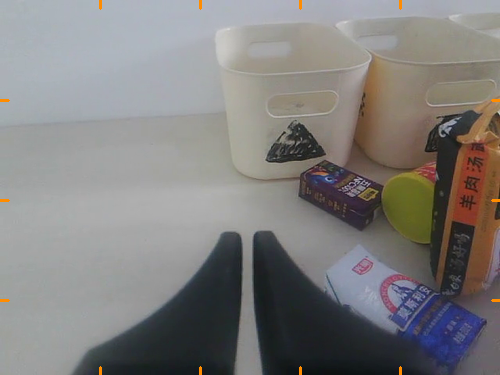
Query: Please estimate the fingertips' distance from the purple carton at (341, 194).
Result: About 11.7 in.
